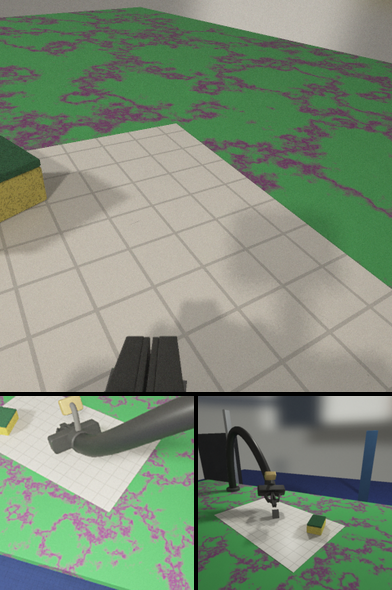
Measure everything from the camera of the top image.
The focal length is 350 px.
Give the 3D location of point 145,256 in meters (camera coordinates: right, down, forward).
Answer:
(-0.034, 0.040, 0.233)

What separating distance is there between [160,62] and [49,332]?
535 mm

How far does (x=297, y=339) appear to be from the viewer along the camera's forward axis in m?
0.194

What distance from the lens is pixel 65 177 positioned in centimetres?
29.8

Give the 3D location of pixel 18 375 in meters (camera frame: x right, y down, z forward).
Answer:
(-0.085, 0.086, 0.161)

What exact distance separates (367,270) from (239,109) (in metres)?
0.284

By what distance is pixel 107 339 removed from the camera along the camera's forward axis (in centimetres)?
18.1

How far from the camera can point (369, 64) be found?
73.5cm

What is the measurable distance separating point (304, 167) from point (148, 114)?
19.7 cm

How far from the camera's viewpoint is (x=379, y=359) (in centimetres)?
19.1

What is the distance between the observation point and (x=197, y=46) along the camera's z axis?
74.6 cm

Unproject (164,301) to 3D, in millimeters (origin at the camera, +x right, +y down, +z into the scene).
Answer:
(-19, 62, 205)

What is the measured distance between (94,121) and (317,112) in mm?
297

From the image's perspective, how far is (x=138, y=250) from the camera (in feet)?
0.773

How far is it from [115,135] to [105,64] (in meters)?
0.277

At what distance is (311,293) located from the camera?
0.730 ft

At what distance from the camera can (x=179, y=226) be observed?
0.858 feet
